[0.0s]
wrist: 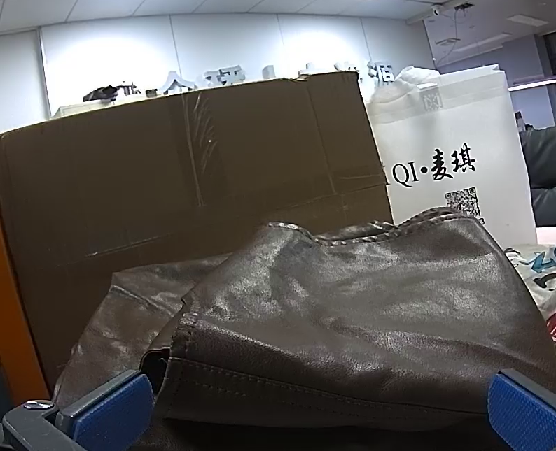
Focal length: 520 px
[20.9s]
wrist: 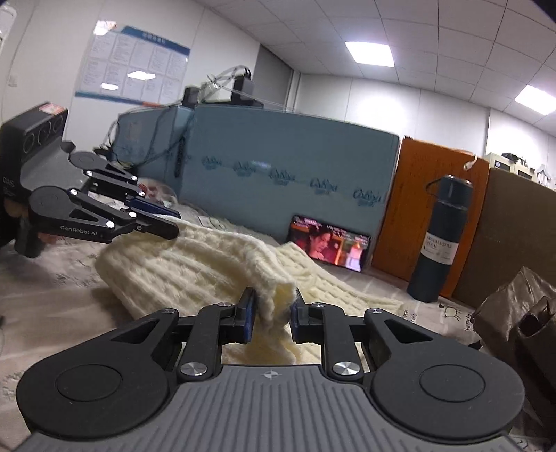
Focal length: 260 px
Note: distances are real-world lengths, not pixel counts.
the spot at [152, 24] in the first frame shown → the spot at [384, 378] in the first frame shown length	4.28 metres
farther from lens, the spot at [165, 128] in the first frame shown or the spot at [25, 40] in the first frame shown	the spot at [25, 40] in the first frame shown
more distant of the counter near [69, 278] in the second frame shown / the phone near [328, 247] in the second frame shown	the phone
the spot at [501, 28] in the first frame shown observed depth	4.56 metres
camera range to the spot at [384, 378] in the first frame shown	0.19 metres
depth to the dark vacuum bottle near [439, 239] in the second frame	0.37 metres
